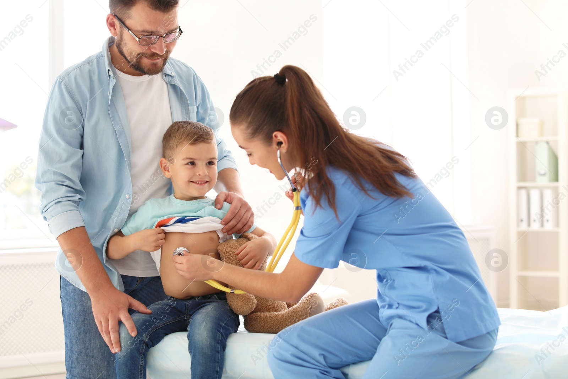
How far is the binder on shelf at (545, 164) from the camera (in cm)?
366.6
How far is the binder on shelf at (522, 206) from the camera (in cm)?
368.9
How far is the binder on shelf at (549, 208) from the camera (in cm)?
362.9
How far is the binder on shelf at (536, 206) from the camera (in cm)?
366.0
